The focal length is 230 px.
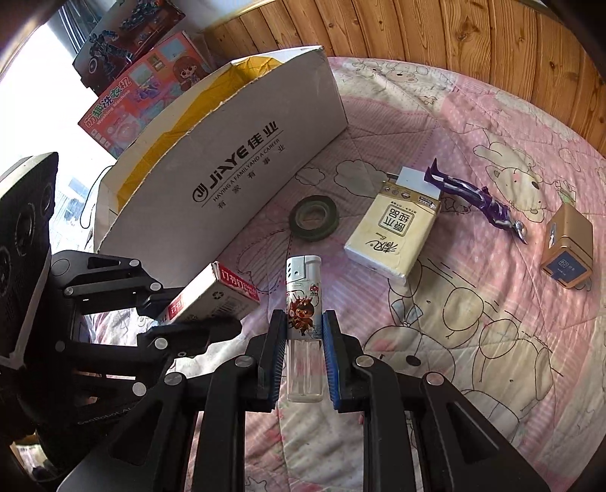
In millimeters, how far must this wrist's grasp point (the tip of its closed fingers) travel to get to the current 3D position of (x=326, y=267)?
77

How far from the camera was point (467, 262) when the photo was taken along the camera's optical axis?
0.512 feet

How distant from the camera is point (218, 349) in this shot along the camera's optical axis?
19.5 centimetres

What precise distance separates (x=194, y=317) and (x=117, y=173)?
0.329 metres

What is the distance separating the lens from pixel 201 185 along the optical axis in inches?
7.23

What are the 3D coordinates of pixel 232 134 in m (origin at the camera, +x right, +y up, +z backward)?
(-0.061, 0.106, -0.175)

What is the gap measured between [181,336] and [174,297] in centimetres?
2.5

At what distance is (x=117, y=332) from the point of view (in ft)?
0.845

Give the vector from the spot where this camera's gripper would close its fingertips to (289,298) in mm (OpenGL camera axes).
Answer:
(-8, 14, 5)

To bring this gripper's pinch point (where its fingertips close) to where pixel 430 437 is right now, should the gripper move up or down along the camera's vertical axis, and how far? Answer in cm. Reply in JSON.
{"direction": "down", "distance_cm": 1.6}

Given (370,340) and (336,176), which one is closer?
(370,340)

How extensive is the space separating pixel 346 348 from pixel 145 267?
193 mm

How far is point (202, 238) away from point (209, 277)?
0.415 feet

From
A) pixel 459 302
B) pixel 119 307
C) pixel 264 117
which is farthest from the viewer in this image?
pixel 264 117

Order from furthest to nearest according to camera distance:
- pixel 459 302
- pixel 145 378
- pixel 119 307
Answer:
pixel 459 302, pixel 119 307, pixel 145 378

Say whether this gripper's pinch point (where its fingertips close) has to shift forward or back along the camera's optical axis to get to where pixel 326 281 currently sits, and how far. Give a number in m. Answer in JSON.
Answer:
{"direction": "forward", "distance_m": 0.064}

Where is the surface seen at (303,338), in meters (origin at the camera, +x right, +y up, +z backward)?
(0.000, -0.042, -0.113)

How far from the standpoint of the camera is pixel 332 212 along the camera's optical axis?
21.1 cm

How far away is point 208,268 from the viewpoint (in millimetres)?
110

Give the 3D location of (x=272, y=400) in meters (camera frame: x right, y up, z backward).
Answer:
(-0.010, -0.049, -0.068)

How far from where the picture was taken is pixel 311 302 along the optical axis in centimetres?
12.0

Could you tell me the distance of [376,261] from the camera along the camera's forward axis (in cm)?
16.2

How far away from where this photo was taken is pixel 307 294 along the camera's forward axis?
121 mm

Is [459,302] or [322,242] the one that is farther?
[322,242]

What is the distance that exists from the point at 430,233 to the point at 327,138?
16.8cm

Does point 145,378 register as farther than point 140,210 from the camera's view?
No

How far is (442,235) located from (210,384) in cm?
19.5
